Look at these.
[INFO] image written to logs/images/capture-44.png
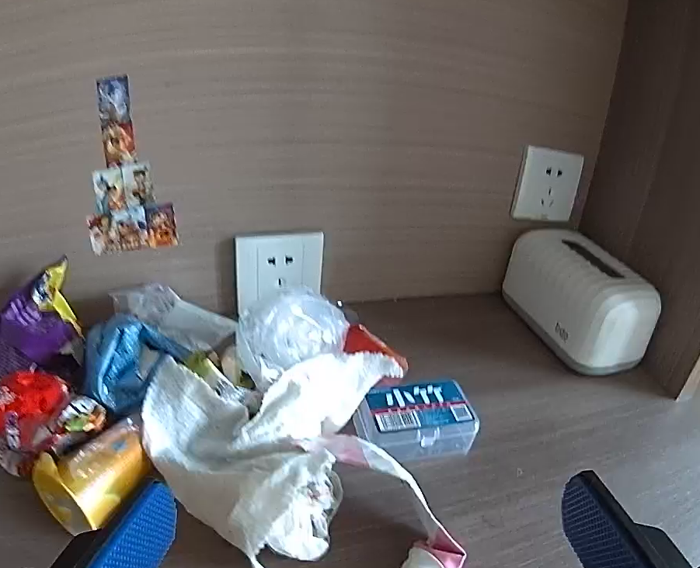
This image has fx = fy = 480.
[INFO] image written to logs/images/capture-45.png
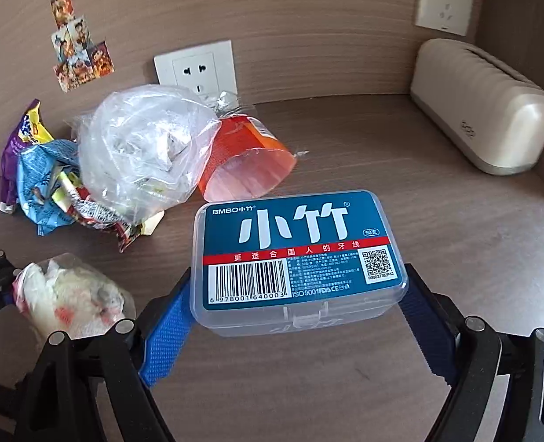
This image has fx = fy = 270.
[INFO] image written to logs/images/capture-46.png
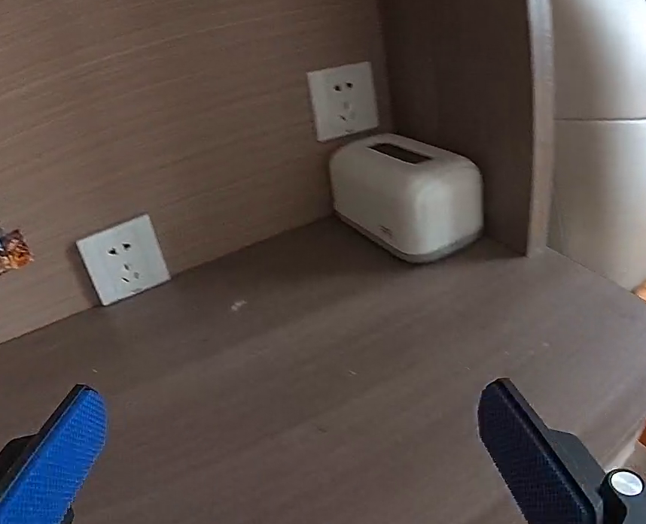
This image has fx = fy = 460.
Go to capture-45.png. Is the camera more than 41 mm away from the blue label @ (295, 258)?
Yes.
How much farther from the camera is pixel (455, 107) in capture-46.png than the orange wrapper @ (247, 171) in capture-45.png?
271 mm.
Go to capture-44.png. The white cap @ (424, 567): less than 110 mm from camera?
No.
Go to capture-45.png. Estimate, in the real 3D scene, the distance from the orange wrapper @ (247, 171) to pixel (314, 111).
140 mm.
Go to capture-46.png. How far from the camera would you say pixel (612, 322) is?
345 mm.
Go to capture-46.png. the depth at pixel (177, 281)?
509 mm.
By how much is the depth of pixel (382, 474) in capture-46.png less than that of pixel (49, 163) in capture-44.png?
83 mm.
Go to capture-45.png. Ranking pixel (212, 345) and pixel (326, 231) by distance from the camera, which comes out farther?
Pixel (212, 345).
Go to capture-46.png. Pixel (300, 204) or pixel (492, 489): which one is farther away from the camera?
Pixel (300, 204).
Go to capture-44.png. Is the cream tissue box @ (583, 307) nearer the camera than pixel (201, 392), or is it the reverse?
Pixel (201, 392).
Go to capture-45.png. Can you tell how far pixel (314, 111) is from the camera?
280 mm.
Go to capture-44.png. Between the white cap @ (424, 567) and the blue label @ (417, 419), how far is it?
116 mm.
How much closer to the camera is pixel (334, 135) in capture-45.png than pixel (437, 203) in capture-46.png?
183 mm.
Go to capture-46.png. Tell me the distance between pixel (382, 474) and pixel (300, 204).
363 mm.
